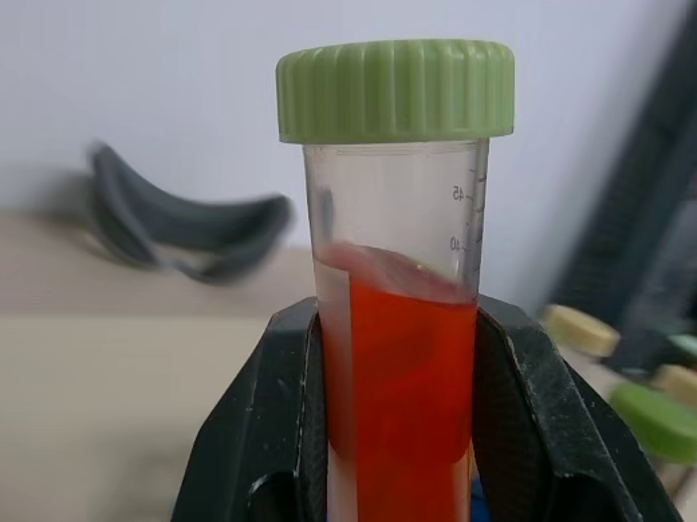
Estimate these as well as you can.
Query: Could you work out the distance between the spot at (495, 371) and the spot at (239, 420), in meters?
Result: 0.035 m
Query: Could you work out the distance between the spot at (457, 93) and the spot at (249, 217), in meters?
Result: 0.472 m
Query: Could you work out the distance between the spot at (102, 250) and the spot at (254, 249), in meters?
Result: 0.127 m
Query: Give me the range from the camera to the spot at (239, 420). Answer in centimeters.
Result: 6.3 cm
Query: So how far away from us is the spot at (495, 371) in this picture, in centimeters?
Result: 7.4 cm
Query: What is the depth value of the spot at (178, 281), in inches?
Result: 17.6 in
